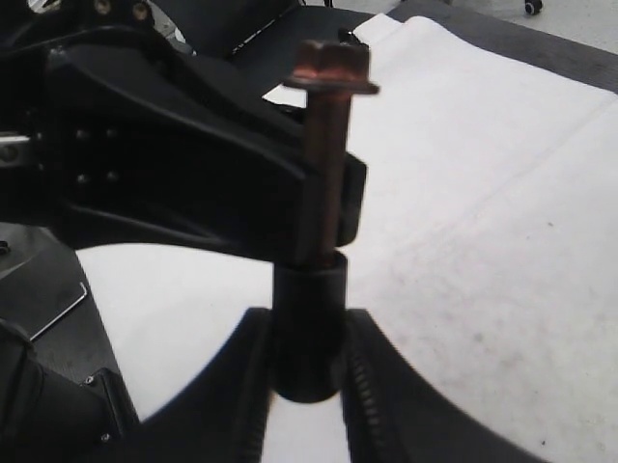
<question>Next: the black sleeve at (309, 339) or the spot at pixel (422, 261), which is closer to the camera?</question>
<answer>the black sleeve at (309, 339)</answer>
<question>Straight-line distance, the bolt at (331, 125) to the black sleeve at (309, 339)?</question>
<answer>0.049 m</answer>
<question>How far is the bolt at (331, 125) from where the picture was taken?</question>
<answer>0.093 m</answer>
